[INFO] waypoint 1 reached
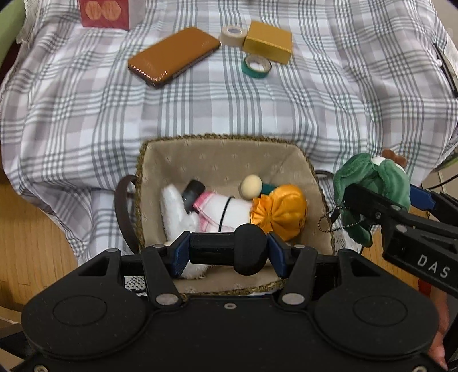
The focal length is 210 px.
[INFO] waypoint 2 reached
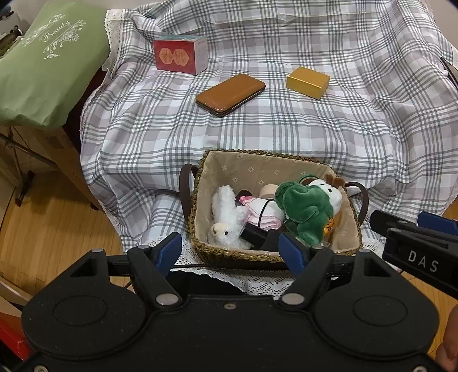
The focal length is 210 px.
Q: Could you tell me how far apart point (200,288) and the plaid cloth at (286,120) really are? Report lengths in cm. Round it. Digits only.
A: 31
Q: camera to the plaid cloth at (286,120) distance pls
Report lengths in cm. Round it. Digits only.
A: 37
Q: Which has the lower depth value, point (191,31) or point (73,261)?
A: point (191,31)
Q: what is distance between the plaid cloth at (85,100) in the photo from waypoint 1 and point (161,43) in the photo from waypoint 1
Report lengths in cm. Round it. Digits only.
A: 15
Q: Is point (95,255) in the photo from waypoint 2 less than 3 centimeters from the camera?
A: No
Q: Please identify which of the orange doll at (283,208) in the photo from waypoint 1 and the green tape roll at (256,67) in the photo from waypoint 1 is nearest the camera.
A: orange doll
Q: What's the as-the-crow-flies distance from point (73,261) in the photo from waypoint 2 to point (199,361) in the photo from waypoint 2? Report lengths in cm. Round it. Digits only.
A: 113
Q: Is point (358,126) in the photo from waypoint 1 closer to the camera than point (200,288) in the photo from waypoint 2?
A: No
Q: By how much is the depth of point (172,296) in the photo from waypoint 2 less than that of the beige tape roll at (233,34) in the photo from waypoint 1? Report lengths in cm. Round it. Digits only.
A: 24
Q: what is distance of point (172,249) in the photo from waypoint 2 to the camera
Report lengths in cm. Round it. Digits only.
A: 12
